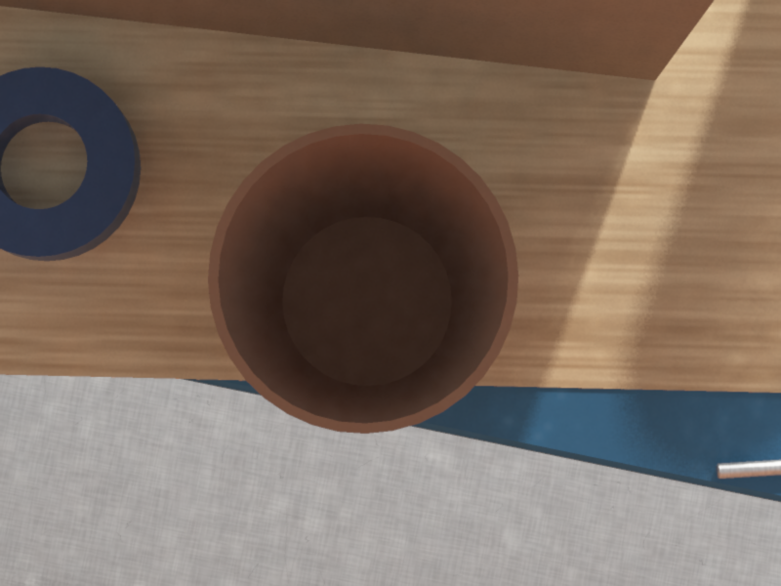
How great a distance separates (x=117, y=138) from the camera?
2.530 ft

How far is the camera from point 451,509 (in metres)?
1.49

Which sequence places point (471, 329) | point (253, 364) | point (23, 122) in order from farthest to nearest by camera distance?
1. point (23, 122)
2. point (471, 329)
3. point (253, 364)

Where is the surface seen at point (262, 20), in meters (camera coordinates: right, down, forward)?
(-0.042, -0.090, 0.764)

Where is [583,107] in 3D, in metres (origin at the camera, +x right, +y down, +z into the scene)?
(0.066, -0.063, 0.791)

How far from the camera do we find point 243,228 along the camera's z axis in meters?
0.69

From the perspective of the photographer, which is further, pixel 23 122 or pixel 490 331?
pixel 23 122

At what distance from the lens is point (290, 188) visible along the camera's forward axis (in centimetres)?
70.9

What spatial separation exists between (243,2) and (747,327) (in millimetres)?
205

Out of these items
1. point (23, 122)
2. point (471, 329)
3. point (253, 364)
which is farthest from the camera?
point (23, 122)

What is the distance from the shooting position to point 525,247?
788 mm

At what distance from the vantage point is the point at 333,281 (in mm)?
783

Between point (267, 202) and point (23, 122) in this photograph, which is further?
point (23, 122)

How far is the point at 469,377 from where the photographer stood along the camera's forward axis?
670 mm

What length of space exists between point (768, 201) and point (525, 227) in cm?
8.4

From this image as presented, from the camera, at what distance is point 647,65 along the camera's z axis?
0.77 metres

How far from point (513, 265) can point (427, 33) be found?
0.370 ft

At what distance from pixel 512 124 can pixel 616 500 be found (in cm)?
73.2

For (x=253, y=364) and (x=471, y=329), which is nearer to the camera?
(x=253, y=364)

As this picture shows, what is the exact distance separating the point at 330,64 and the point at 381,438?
2.365 ft

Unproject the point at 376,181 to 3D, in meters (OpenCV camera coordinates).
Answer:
(-0.004, -0.035, 0.732)

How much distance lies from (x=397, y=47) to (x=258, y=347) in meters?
0.13

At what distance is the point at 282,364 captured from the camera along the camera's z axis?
729 mm
